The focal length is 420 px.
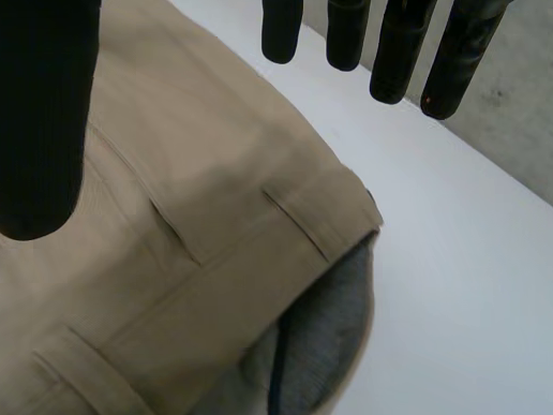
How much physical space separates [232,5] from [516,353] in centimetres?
53.6

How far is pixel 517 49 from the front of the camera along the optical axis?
541mm

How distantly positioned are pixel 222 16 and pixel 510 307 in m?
0.468

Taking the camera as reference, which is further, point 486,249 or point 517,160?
point 517,160

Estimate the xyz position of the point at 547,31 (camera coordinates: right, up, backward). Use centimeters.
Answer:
(33.6, 21.8, -51.8)

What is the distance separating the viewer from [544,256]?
452 mm

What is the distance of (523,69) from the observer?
1.789 ft

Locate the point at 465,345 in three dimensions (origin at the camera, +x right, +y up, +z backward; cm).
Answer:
(12.9, -9.4, -29.1)

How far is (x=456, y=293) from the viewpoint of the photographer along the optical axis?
1.077 ft

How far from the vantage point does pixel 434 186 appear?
0.456 meters

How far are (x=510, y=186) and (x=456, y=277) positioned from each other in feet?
0.966

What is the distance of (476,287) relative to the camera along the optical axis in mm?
347

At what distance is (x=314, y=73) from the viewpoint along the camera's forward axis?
21.47 inches

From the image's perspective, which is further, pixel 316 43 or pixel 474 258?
pixel 316 43

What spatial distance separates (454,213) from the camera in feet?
1.398

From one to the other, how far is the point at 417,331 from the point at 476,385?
0.047 metres

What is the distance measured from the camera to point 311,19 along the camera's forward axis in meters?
0.677

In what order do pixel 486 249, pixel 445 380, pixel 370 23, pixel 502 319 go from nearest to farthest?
pixel 445 380
pixel 502 319
pixel 486 249
pixel 370 23

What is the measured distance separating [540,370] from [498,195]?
0.862ft

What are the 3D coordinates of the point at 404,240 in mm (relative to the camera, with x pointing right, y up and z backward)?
(105, -27, -349)

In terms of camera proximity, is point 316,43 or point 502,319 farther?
point 316,43

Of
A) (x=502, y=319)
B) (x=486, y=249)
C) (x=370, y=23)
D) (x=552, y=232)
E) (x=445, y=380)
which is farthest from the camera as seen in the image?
(x=370, y=23)

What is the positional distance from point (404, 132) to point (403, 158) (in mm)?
76
